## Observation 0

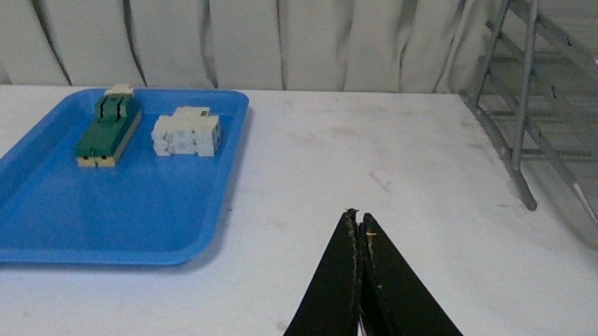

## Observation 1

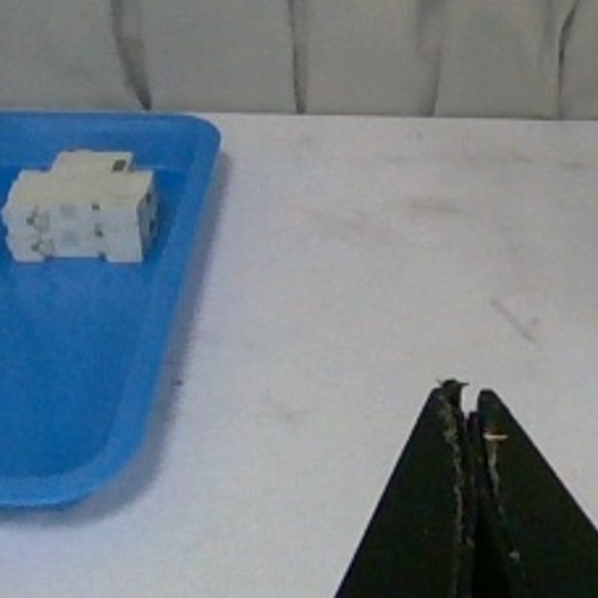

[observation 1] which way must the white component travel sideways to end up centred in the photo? right
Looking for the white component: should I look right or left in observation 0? left
